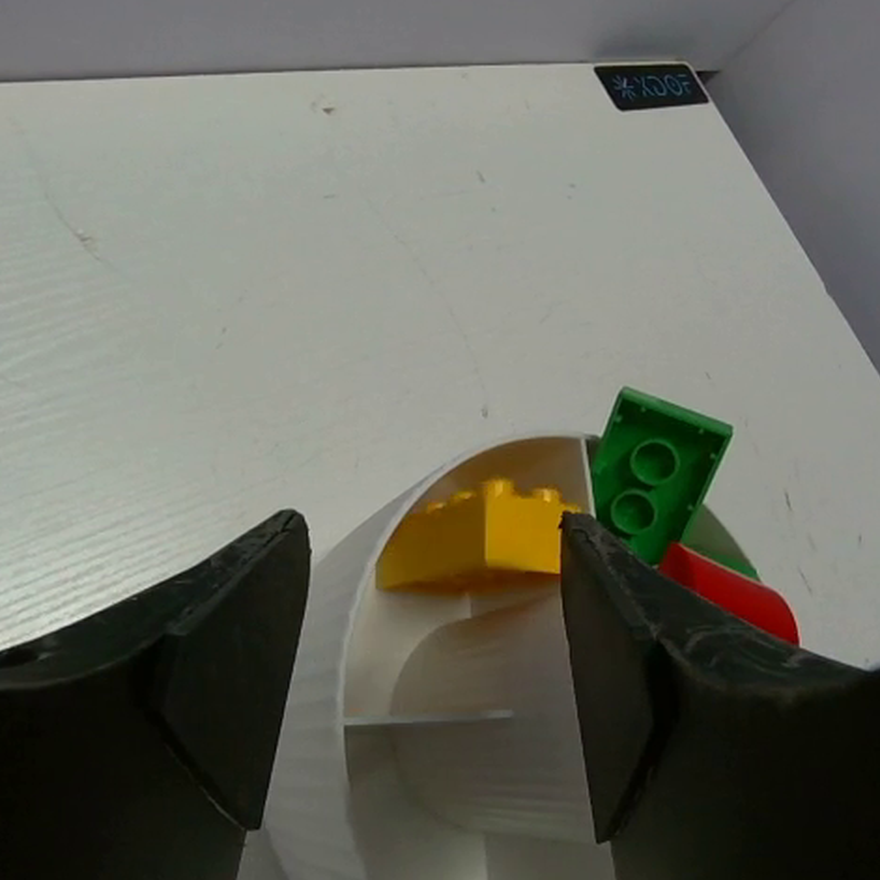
If the camera image is displayed rotated a half-turn, which side, right or left, would the green brick located at column 656, row 458 be on relative to the orange-yellow studded plastic lego located at column 492, row 531? Answer: left
If this image were projected onto a thin translucent screen, which side of the green brick located at column 656, row 458 would the orange-yellow studded plastic lego located at column 492, row 531 seem to be on, left or right, to someone standing beside the projector? Answer: left
